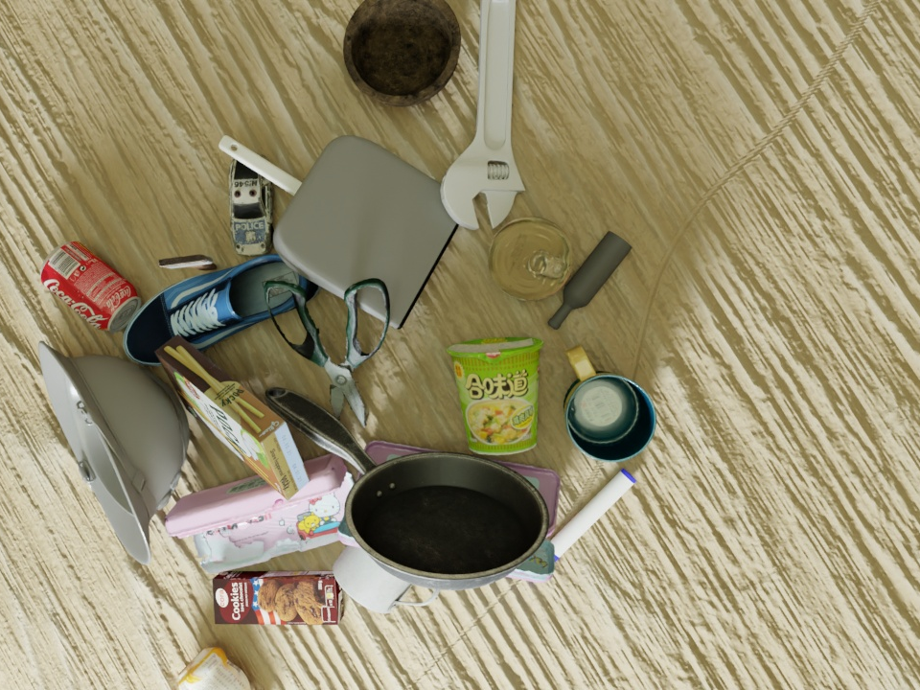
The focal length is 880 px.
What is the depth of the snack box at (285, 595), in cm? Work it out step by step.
Endpoints: (213, 599), (343, 599)
True size ≈ 14.6 cm
Size in the image = 343 − 213 = 130 px
Distance = focal length × true size / size in the image = 880 × 14.6 / 130 = 98.8 cm
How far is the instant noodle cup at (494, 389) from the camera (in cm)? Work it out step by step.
Endpoints: (495, 337), (494, 455)
True size ≈ 12.1 cm
Size in the image = √((495 − 494)² + (455 − 337)²) = 118 px
Distance = focal length × true size / size in the image = 880 × 12.1 / 118 = 90.2 cm
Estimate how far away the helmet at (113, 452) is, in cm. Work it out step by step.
Endpoints: (47, 344), (141, 564)
True size ≈ 26.1 cm
Size in the image = √((141 − 47)² + (564 − 344)²) = 239 px
Distance = focal length × true size / size in the image = 880 × 26.1 / 239 = 96.1 cm
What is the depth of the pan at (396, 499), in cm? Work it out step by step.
Endpoints: (267, 403), (543, 498)
True size ≈ 28.9 cm
Size in the image = √((543 − 267)² + (498 − 403)²) = 292 px
Distance = focal length × true size / size in the image = 880 × 28.9 / 292 = 87.1 cm
